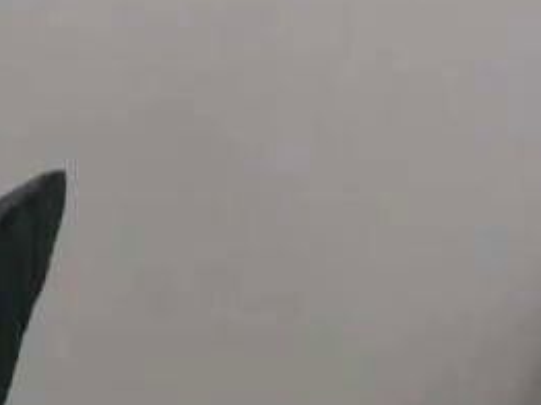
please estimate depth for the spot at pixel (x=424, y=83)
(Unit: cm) Close to 49.8 centimeters.
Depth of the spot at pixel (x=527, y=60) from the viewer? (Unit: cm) 50.0 centimeters.
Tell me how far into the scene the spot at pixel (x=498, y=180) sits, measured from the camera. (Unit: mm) Looks like 499 millimeters.
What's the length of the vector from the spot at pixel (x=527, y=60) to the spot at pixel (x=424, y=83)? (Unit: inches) ~3.1 inches
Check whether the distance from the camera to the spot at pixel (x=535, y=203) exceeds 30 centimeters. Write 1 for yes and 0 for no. 1
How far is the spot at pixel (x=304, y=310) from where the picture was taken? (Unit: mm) I'd estimate 496 millimeters.
